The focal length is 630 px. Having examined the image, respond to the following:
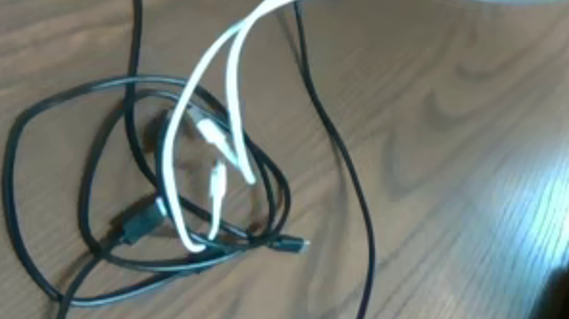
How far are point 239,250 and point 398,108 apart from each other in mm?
207

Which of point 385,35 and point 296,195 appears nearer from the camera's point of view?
point 296,195

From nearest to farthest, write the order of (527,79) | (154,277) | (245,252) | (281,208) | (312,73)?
(154,277)
(245,252)
(281,208)
(312,73)
(527,79)

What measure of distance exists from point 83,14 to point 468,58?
0.36 m

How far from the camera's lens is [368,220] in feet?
1.49

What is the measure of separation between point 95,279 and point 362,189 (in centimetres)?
20.6

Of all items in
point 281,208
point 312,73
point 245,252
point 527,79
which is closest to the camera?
point 245,252

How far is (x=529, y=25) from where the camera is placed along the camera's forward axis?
0.69m

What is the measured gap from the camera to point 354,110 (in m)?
0.50

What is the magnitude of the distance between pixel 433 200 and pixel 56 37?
0.30 meters

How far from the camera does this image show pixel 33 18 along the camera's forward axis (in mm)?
401

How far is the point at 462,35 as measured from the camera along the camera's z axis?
616mm

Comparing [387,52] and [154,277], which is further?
[387,52]

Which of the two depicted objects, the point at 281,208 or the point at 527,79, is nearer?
the point at 281,208

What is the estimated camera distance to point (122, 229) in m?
0.37

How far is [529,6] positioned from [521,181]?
0.25 m

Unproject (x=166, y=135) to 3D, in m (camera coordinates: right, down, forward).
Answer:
(-0.075, -0.016, 0.406)

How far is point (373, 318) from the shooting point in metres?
0.43

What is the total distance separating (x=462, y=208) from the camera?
51.2cm

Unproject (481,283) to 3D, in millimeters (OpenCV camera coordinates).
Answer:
(155, 98, 487)

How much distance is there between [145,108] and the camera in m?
0.41

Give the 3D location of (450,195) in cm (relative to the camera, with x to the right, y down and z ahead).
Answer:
(13.8, 2.9, 51.3)

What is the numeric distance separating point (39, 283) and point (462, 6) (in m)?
0.49
